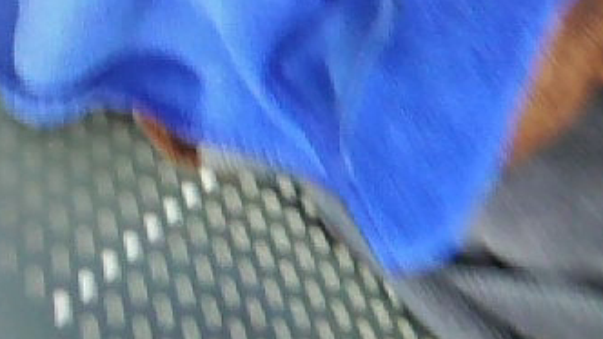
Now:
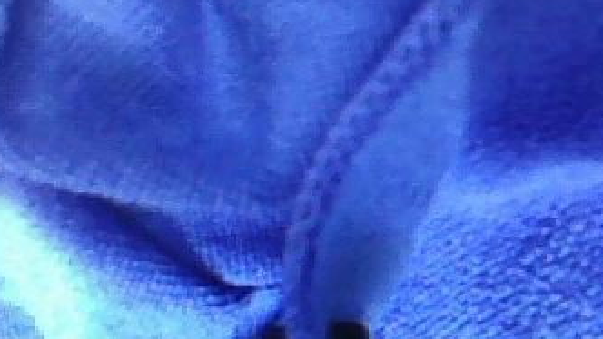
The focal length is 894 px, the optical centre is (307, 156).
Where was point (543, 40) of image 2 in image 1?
out of view
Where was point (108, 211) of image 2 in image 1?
out of view
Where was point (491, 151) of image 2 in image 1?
out of view
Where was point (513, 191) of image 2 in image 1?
out of view
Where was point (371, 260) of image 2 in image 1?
out of view
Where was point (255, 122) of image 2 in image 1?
out of view
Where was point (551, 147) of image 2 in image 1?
out of view
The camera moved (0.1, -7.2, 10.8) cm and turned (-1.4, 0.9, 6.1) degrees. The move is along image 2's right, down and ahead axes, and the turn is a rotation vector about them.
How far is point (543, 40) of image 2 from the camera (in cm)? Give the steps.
In image 1: out of view, so can't triangulate
Depth by eye ≈ 10.1 cm
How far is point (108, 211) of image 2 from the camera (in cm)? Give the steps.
In image 1: out of view, so can't triangulate
Depth by eye ≈ 11.9 cm
